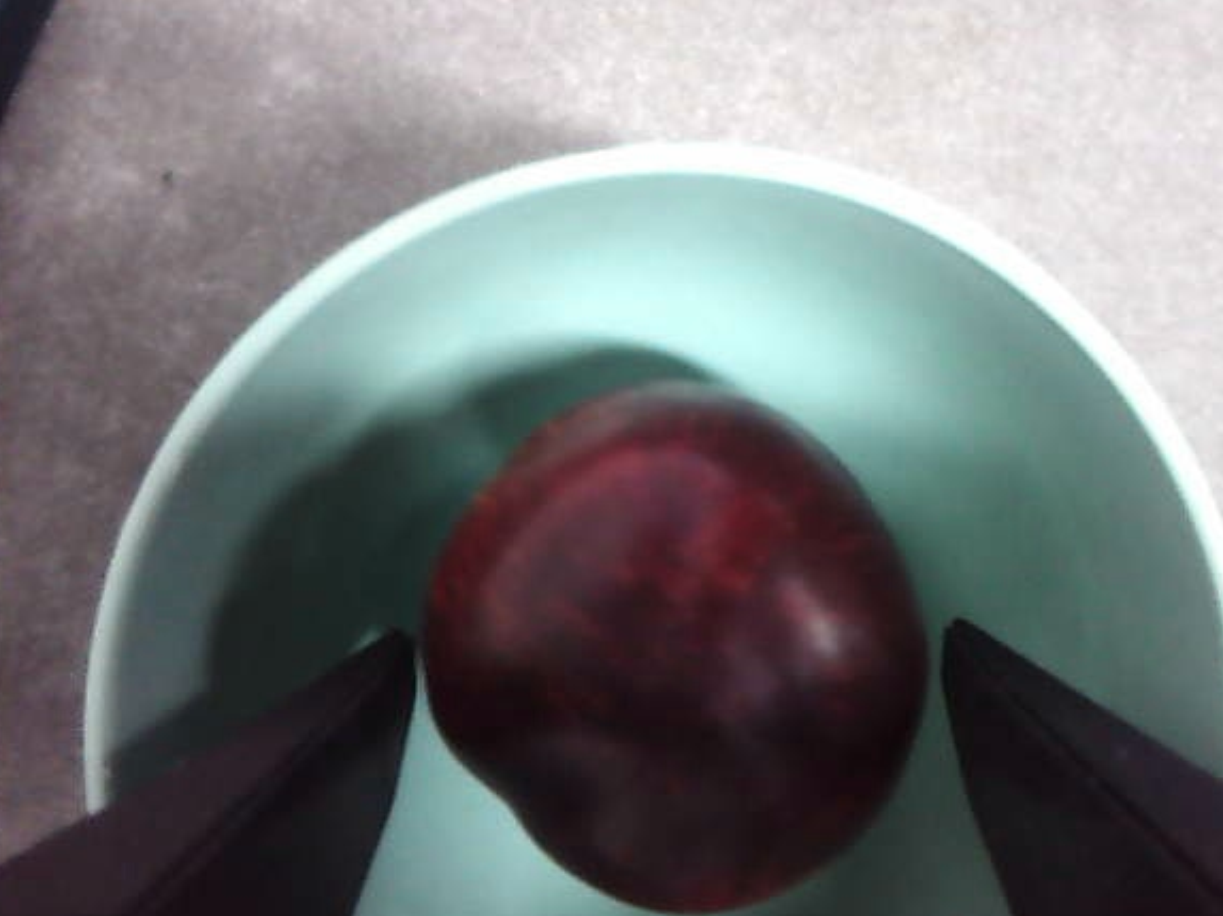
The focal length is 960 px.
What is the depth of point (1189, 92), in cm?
16.8
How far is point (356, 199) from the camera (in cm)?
15.8
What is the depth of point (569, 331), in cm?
14.4
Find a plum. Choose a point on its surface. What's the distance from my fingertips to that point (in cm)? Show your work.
Where the fingertips would meet: pixel (690, 653), depth: about 12.3 cm
Plum: pixel (678, 644), depth: about 9.7 cm
Forward = object depth - fingertip depth = 9.7 - 12.3 = -2.6 cm
Right of the fingertips: about -0.1 cm
Down from the fingertips: about -0.7 cm
Straight-line distance = sqrt(forward^2 + right^2 + down^2) = sqrt((-2.6)^2 + (-0.1)^2 + (-0.7)^2) = 2.7 cm
